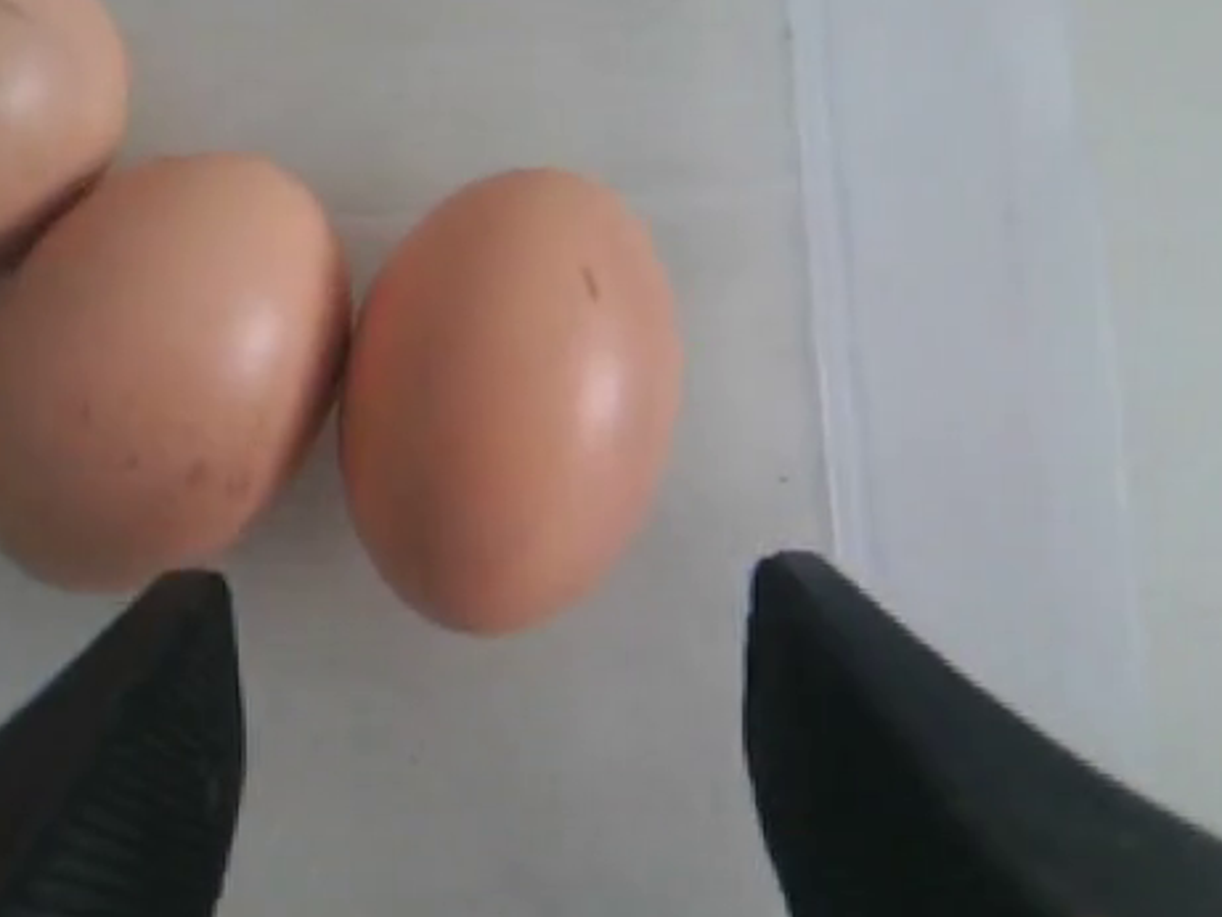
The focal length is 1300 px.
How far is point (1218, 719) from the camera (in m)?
0.202
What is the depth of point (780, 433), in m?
0.201
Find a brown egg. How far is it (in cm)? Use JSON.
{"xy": [510, 398], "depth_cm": 14.9}
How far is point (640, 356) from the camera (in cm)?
15.5
